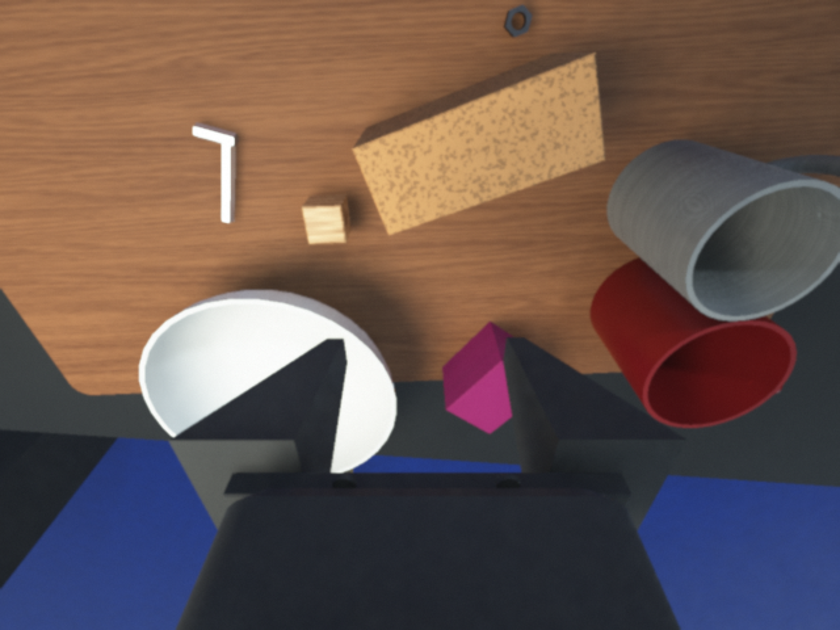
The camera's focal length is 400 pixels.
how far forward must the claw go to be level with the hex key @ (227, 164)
Estimated 0.157 m.
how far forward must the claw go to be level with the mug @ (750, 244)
Estimated 0.119 m.
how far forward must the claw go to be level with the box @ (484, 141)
Estimated 0.099 m.
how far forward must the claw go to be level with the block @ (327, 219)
Estimated 0.140 m.
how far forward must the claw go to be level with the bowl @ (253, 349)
Estimated 0.159 m.
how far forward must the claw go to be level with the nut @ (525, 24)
Estimated 0.162 m.
